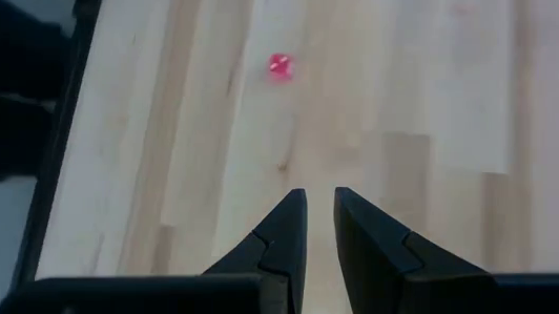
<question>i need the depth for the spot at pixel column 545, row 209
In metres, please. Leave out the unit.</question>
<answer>0.187</answer>
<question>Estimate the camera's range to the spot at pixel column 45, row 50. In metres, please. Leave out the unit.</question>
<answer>0.300</answer>
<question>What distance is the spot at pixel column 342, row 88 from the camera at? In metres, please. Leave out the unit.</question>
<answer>0.229</answer>
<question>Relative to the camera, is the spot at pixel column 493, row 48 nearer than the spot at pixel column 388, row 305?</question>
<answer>No.</answer>
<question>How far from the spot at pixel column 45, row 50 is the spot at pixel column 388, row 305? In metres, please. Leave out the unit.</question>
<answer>0.346</answer>
